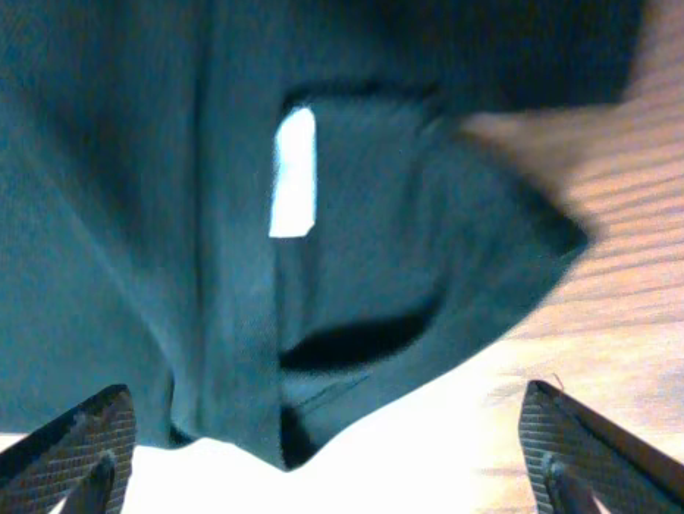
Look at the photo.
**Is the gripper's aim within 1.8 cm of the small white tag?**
no

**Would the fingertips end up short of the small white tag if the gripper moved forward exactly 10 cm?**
no

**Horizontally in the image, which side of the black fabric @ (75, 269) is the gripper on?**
right

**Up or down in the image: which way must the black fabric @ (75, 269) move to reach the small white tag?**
up

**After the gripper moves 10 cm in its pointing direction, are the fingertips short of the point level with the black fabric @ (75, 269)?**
no

